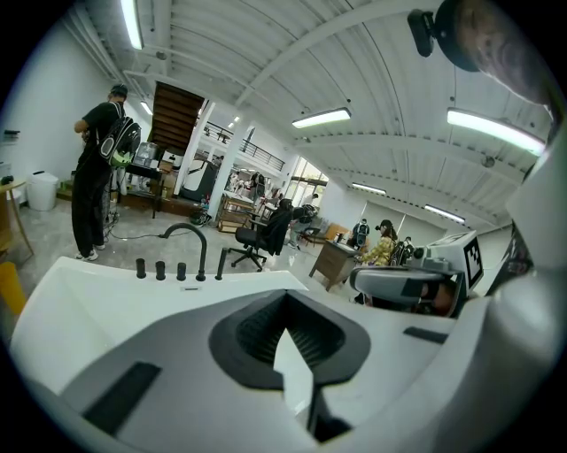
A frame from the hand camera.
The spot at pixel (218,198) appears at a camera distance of 2.7 metres.
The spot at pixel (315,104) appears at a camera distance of 1.6 metres.
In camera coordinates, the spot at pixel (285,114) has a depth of 2.2 metres.
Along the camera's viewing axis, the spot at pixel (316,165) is 3.8 metres out.
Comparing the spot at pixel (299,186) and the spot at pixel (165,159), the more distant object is the spot at pixel (299,186).
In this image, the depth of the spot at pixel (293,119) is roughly 2.3 metres.
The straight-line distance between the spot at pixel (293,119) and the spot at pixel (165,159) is 3.0 metres.
